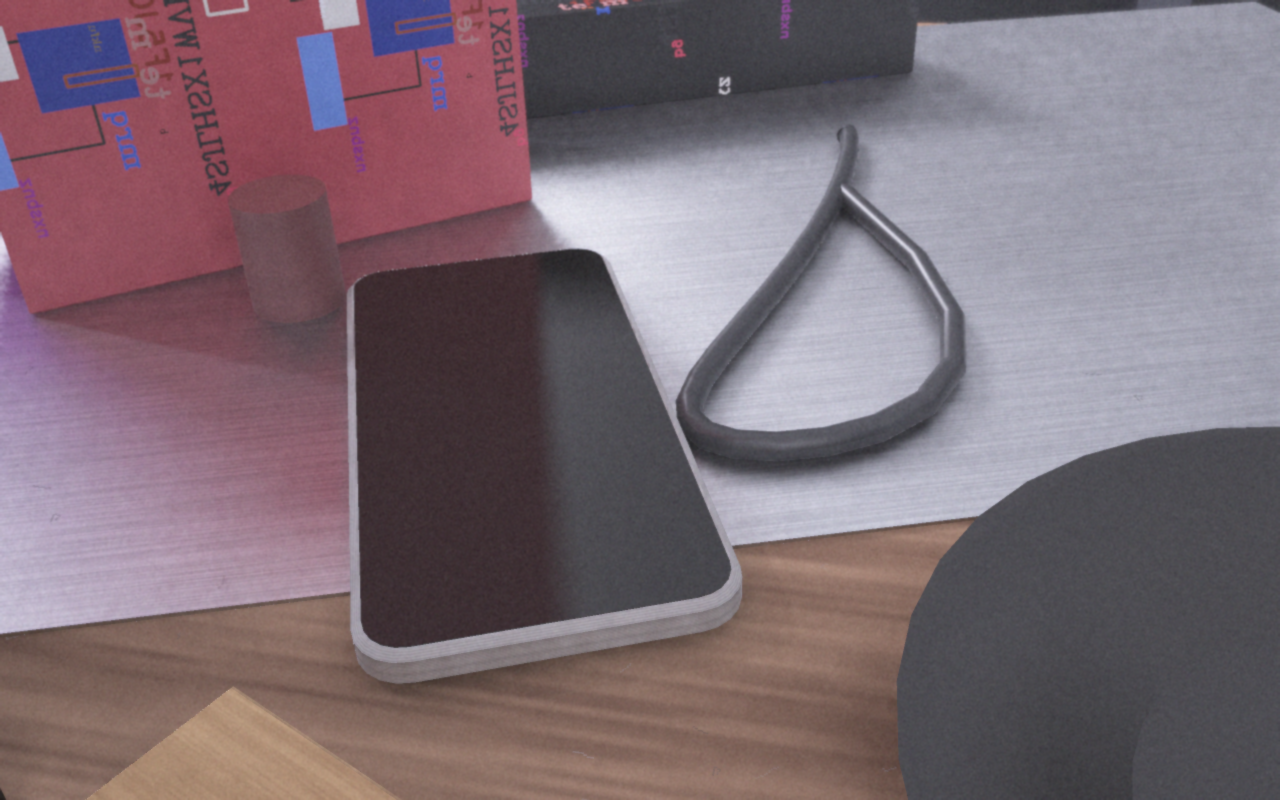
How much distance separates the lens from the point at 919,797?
15.6cm

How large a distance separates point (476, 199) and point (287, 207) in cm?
7.8

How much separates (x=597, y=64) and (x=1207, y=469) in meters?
0.277

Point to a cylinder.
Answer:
(288, 247)

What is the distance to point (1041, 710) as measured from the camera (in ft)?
0.594

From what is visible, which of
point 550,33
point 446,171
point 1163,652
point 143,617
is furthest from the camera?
point 550,33

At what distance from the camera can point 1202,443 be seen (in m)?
0.221

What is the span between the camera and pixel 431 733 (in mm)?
195

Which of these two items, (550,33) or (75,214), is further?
(550,33)

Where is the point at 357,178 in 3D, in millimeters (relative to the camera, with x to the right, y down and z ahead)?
(-82, -64, 340)

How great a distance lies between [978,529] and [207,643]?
14.0 cm

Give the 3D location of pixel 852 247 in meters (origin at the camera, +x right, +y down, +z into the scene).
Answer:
(0.061, -0.044, 0.337)

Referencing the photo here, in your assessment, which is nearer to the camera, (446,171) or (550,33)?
(446,171)

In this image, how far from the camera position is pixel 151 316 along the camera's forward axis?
1.031 feet

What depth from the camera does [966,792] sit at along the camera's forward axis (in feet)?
0.527

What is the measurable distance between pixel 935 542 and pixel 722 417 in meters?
0.059

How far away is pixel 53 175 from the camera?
30.2cm

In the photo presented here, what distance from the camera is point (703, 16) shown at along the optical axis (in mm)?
428
